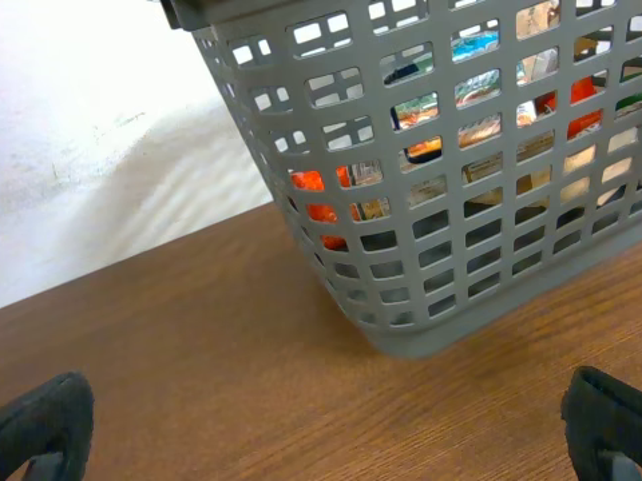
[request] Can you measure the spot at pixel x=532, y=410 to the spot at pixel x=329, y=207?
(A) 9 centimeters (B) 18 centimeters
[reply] (B)
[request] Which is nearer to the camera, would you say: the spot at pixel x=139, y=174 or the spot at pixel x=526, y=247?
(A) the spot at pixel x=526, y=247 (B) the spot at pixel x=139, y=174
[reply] (A)
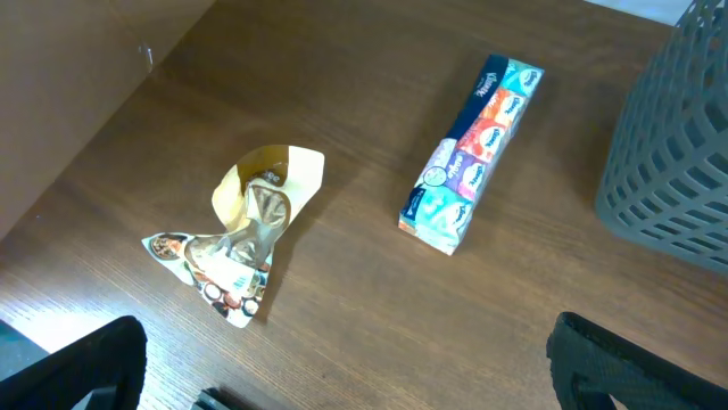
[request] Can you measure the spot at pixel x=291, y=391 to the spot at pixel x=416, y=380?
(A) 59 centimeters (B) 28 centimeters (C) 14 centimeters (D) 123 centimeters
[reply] (C)
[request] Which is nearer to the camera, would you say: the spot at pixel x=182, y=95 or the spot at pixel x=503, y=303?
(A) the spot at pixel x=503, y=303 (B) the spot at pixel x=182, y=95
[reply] (A)
